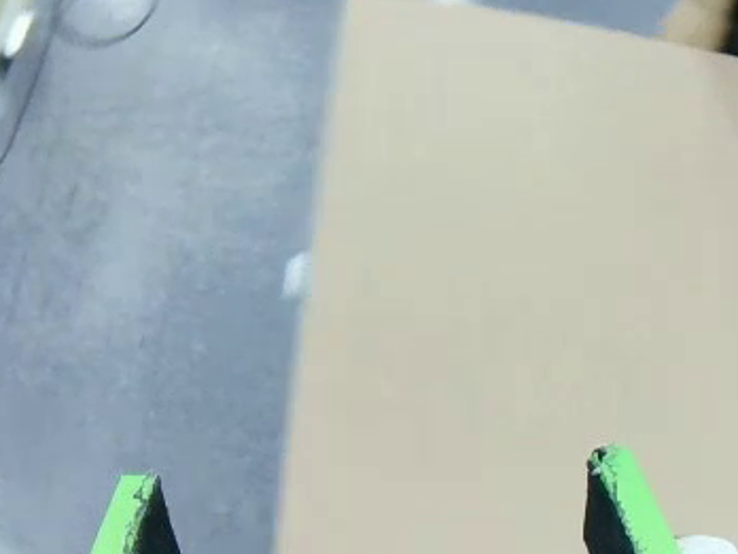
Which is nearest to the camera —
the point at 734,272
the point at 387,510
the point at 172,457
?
the point at 387,510

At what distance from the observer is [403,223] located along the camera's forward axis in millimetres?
492

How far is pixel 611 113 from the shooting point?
1.796 feet

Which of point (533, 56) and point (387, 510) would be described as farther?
point (533, 56)

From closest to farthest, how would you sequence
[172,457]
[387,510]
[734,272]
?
[387,510] < [734,272] < [172,457]

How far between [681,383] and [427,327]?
17.1cm

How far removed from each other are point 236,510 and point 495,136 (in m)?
1.027

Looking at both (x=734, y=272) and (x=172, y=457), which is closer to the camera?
(x=734, y=272)

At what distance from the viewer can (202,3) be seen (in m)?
1.807

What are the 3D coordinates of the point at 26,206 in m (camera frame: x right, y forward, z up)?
(-0.756, 1.573, 0.157)

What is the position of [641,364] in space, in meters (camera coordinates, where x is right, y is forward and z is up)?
(0.175, 0.468, -0.056)

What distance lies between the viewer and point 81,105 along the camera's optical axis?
1.677 m

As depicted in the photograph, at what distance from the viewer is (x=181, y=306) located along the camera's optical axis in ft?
4.918

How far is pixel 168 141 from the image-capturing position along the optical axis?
5.407ft

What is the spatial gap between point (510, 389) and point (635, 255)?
0.136 metres

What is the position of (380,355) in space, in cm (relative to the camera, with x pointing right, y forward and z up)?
(0.7, 45.6, -4.7)

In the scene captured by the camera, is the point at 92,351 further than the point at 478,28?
Yes

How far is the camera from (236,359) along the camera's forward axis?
57.43 inches

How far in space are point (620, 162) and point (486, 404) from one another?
21.1 cm

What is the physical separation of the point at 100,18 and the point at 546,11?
113.3cm

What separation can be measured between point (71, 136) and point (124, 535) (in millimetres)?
1698

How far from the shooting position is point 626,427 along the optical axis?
0.450 metres

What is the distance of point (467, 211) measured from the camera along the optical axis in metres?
0.500
